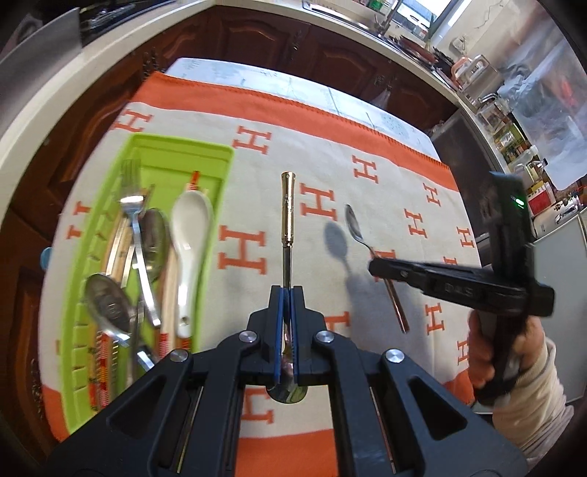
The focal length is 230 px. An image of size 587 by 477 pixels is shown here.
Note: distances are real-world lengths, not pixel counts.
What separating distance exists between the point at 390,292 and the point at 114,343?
11.35 inches

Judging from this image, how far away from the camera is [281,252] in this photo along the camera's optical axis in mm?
226

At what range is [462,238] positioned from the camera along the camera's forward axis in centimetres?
35.7

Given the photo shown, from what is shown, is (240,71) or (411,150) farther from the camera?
(411,150)

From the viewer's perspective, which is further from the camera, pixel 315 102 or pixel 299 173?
pixel 315 102

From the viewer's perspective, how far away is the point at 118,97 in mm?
270

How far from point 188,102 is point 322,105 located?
0.241m

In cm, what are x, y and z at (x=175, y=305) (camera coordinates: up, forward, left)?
(-6.2, 16.5, 9.4)

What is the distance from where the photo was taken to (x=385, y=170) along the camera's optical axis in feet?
1.123

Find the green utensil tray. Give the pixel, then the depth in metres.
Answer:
(217,158), 0.210 metres

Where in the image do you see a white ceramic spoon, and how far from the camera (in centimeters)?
[191, 235], 18.5 centimeters

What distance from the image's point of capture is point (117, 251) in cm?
16.4

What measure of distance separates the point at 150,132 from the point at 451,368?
0.543 meters

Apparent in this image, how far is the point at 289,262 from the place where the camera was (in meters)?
0.129

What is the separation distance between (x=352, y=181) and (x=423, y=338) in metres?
0.240

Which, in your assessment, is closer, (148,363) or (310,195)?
(148,363)

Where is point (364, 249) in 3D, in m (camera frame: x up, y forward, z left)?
(-0.022, 0.260, -0.092)

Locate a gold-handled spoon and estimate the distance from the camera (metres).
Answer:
(286, 206), 0.135 metres

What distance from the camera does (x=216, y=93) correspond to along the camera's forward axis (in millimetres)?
295

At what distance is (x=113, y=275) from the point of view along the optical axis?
155mm
